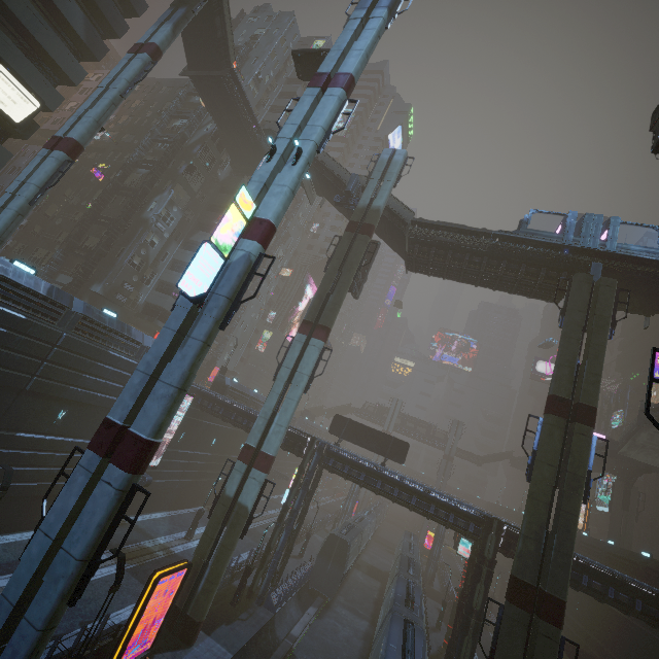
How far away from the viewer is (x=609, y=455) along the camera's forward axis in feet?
121

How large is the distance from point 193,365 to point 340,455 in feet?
58.7

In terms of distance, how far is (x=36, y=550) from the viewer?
994 cm

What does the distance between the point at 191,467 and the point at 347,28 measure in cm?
3758

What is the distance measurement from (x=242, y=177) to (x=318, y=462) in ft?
117

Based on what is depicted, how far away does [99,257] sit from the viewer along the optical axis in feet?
105

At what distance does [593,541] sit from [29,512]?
167 feet

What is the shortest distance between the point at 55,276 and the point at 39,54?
62.1ft

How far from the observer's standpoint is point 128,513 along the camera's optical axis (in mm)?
28141

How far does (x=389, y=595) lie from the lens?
27.1 m

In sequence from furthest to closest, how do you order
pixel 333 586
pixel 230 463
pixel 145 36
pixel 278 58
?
1. pixel 278 58
2. pixel 230 463
3. pixel 333 586
4. pixel 145 36

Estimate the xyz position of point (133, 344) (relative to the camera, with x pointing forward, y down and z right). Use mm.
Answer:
(24297, 1101, -14464)

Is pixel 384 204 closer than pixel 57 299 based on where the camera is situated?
No

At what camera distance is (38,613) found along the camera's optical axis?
9250 millimetres

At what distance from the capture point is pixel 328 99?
50.4 feet

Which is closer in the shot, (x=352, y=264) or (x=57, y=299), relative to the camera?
(x=57, y=299)

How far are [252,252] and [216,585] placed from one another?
1827cm

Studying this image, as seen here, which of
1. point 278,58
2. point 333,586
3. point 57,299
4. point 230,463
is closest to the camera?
point 57,299

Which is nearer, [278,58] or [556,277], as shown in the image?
[556,277]

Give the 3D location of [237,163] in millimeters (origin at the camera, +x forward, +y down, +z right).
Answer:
(40562, -20471, -11345)

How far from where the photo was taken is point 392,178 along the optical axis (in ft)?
87.9

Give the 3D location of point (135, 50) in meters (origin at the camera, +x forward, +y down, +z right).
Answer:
(22.20, -18.77, -13.08)

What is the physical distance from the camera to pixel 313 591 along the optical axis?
102ft
